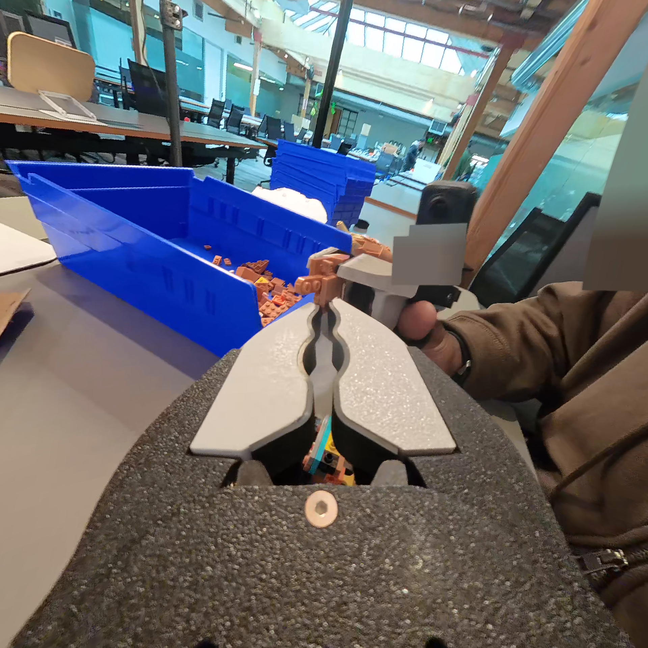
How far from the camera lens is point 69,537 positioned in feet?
0.461

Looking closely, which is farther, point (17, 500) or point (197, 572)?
point (17, 500)

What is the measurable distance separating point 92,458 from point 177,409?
0.513 ft

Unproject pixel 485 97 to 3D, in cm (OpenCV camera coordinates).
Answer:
(272.9, -382.3, 459.3)

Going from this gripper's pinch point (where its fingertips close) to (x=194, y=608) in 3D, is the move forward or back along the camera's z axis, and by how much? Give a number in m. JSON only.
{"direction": "back", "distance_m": 0.105}

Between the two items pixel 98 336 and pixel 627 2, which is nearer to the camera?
pixel 98 336

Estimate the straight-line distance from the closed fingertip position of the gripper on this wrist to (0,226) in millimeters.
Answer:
453

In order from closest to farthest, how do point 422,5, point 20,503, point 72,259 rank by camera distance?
1. point 20,503
2. point 72,259
3. point 422,5

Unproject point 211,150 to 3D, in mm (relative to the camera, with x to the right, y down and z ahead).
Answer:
(-974, -1495, 2346)

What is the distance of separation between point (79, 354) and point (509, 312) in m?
0.430

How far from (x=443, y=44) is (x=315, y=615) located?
23.984 feet

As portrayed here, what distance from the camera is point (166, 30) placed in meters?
0.544

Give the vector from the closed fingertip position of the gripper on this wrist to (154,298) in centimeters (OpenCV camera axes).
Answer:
(-16.2, -1.5, 11.6)

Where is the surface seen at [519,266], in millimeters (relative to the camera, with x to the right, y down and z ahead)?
(995, -292, 1381)

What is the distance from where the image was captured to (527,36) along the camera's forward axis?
4.150 metres

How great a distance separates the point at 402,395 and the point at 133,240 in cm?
25.0

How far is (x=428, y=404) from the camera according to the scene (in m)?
0.074

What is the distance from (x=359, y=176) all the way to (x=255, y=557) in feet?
3.669

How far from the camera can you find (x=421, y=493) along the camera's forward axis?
0.170 ft

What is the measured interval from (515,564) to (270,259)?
1.357 feet

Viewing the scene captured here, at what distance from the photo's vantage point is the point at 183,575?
0.138 feet

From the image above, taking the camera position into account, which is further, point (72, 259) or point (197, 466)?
point (72, 259)

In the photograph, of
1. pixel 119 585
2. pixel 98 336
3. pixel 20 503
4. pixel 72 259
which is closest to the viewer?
pixel 119 585

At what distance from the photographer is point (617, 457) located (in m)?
0.207

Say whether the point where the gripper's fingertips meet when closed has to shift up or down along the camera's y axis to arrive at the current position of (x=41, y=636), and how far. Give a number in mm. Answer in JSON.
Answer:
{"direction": "down", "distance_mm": 55}

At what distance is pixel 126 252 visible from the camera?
24.1cm

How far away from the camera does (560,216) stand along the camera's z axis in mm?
3226
